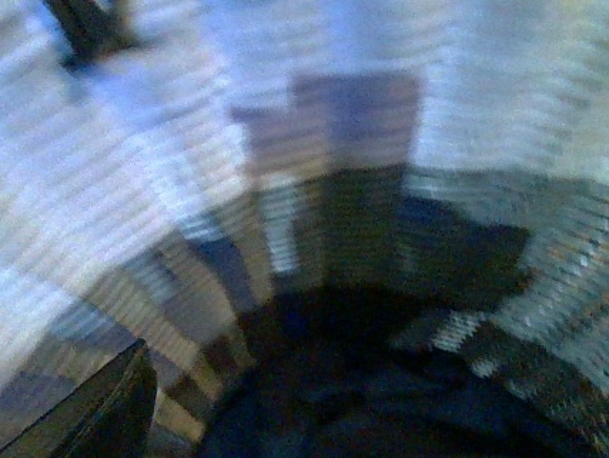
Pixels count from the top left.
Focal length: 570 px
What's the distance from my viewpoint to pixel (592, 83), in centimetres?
Depth: 21.5 cm.
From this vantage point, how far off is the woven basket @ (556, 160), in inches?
Depth: 9.9 in.
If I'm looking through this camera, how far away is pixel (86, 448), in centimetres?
Pixel (86, 448) sits about 7.9 cm away.
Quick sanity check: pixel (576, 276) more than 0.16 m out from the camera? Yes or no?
Yes
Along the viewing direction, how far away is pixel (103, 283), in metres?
0.239 m, roughly.
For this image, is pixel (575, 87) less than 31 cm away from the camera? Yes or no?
Yes
